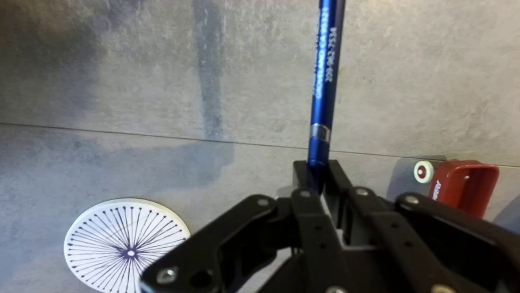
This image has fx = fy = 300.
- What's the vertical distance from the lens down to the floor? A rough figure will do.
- Roughly 227 mm.
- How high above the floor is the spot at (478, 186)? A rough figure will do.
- Roughly 34 mm.
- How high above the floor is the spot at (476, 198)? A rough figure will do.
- Roughly 37 mm.
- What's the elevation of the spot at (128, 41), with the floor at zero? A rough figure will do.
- Roughly 0 mm.
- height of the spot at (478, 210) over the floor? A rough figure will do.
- Roughly 41 mm.
